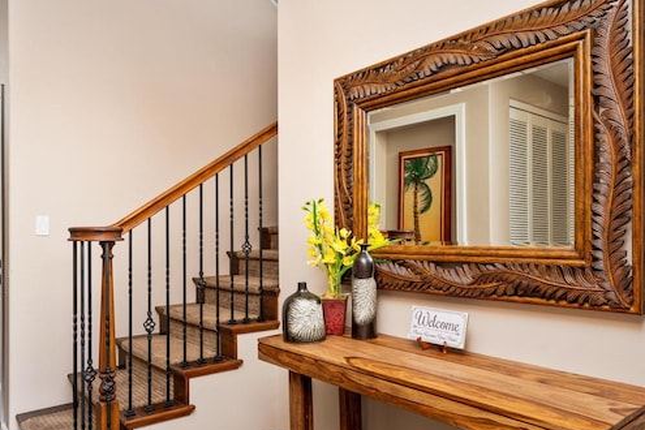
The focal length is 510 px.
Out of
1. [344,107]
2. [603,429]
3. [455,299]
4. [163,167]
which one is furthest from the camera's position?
[163,167]

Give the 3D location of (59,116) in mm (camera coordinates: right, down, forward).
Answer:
(-1555, -579, 3010)

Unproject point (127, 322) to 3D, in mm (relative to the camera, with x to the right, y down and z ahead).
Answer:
(-1271, 700, 3270)

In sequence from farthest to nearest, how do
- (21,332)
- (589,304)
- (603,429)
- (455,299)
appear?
(21,332)
(455,299)
(589,304)
(603,429)

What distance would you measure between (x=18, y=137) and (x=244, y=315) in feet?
5.32

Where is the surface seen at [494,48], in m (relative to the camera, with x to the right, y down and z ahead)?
(0.56, -0.54, 1.69)

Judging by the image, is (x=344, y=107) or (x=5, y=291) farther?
(x=5, y=291)

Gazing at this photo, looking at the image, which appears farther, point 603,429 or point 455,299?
point 455,299

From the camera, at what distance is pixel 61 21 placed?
9.98 feet

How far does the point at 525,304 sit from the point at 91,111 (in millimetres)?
2720

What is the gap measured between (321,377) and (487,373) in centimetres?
54

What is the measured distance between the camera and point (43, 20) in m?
2.97

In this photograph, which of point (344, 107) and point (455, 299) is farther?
point (344, 107)

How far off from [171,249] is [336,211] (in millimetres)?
1604

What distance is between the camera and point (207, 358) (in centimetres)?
260

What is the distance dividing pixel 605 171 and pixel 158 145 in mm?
2737

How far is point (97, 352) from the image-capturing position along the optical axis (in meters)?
3.12

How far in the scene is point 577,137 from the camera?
148cm

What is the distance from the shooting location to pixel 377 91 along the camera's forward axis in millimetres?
2083

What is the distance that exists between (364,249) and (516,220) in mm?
594

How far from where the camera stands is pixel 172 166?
3455mm

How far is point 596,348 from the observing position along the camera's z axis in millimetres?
1470

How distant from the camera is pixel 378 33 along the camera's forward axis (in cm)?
212
